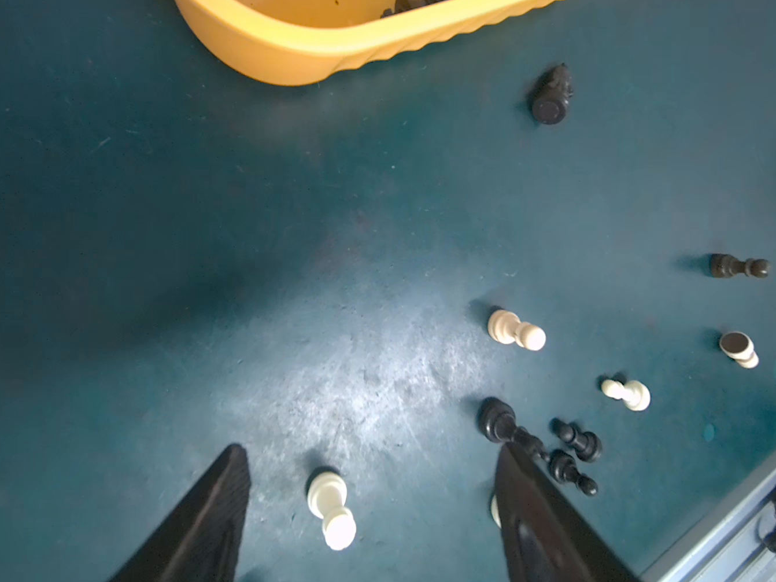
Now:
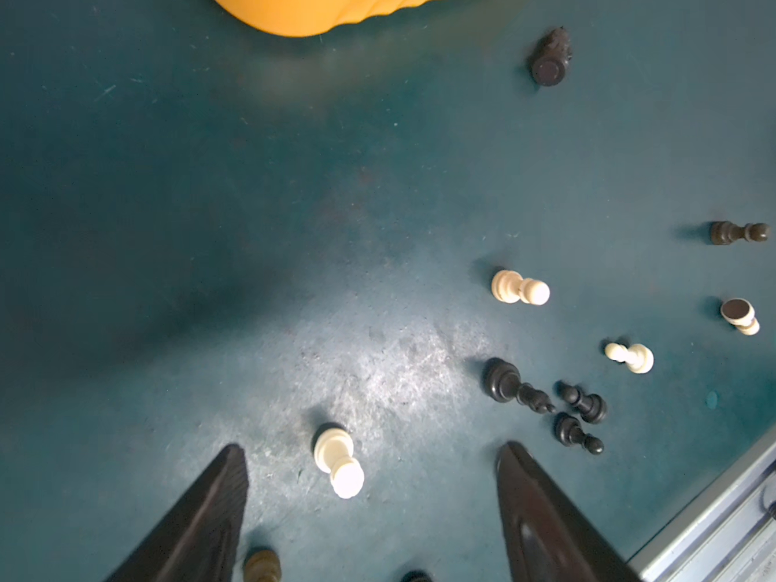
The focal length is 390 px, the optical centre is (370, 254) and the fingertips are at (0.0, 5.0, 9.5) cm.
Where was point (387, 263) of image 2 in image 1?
[382, 306]
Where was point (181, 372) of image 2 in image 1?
[174, 421]
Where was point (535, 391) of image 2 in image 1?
[529, 437]
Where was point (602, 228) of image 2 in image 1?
[601, 263]
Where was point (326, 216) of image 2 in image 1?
[321, 261]
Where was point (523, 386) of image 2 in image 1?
[518, 430]
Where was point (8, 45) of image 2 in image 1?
[3, 101]
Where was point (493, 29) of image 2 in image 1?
[493, 66]
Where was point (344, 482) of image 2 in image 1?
[335, 535]
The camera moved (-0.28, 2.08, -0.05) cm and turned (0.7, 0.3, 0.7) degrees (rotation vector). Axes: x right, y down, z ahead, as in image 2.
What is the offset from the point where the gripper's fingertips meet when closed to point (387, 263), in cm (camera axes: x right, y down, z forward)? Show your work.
Match in image 1: (382, 306)
Lens distortion: small
With the camera's turn undone = (382, 306) rotated by (-0.7, -0.3, -0.7) degrees = (381, 311)
Disparity in y = 311 - 263 = 48 px
Pixels from centre = 311 - 254 = 57 px
Depth = (focal length · move down - pixels from centre · move ahead) / disparity = (390 · 2.08 - 57 · (-0.05)) / 48 = (811.2 - (-2.85)) / 48 = 814.05 / 48 = 17.0 cm
Right of the camera = (x - centre x) · depth / focal length = (387 - 370) · 17.0 / 390 = 0.7 cm
Down from the camera = (y - centre y) · depth / focal length = (263 - 254) · 17.0 / 390 = 0.4 cm
Offset = (right, down, depth) - fingertips = (0.7, 0.4, 17.0) - (0.0, 5.0, 9.5) = (0.7, -4.6, 7.5) cm
Between the fingers? no
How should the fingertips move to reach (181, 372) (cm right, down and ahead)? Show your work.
Match in image 1: (174, 421)
Lens distortion: small
With the camera's turn undone = (174, 421) rotated by (-0.7, -0.3, -0.7) degrees = (172, 430)
Disparity in y = 430 - 372 = 58 px
Pixels from centre = 430 - 254 = 176 px
Depth = (focal length · move down - pixels from centre · move ahead) / disparity = (390 · 2.08 - 176 · (-0.05)) / 58 = (811.2 - (-8.8)) / 58 = 820 / 58 = 14.1 cm
Right of the camera ≈ -6.9 cm
Down from the camera ≈ 4.0 cm
Offset = (right, down, depth) - fingertips = (-6.9, 4.0, 14.1) - (0.0, 5.0, 9.5) = (-6.9, -1.0, 4.6) cm
Between the fingers? no
